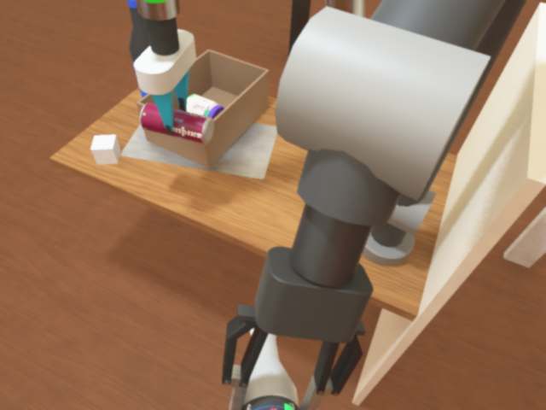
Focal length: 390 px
Relative to the cube at 106,149, point 495,255 is further back by 664mm.
The direct distance between the can at 181,124 and point 403,250 works out to 507mm.
Measured from the camera, the can at 181,124 is 725mm away.
Looking at point 506,212 and point 403,250, the one further back is point 403,250.
Between point 319,313 and point 420,5, the object deeper in the scene is point 319,313.
